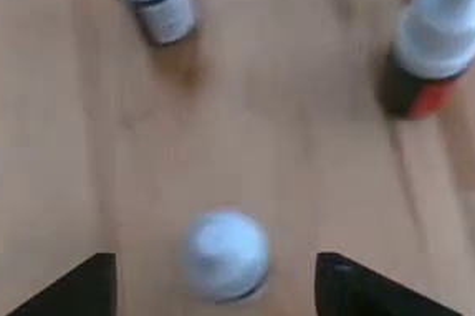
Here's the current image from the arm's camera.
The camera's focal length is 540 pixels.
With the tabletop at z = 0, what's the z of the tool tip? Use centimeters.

The tips are 3.2 cm up.

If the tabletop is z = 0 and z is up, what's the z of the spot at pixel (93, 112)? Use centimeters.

Its height is 0.0 cm.

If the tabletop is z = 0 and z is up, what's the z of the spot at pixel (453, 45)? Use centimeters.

Its height is 3.5 cm.

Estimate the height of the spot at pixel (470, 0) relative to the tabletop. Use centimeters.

Its height is 4.5 cm.

